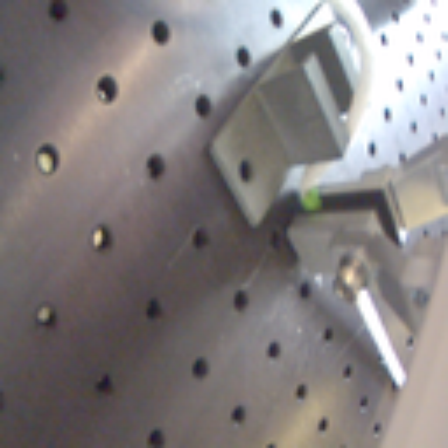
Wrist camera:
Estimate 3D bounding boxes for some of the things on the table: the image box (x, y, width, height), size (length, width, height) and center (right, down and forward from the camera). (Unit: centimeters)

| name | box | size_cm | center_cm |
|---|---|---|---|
| metal angle bracket | [210, 21, 144, 207] | [5.8, 2.9, 2.9] | [2.6, -2.9, 13.2] |

